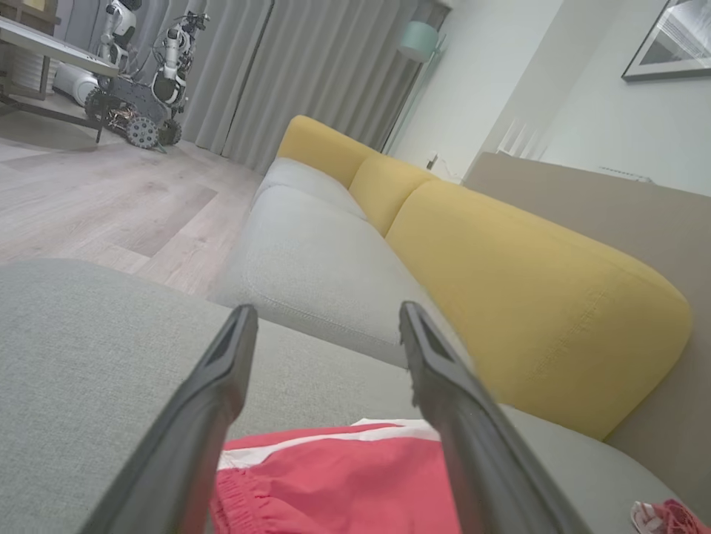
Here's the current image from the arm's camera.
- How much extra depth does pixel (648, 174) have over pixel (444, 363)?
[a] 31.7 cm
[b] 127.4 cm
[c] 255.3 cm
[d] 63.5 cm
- b
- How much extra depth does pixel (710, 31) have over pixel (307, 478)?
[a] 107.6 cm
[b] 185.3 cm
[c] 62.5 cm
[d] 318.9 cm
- a
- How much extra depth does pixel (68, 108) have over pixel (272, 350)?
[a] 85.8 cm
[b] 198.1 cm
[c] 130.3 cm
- b
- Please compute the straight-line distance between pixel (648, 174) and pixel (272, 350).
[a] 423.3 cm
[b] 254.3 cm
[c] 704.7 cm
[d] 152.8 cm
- d
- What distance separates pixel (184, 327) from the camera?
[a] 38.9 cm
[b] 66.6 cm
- a
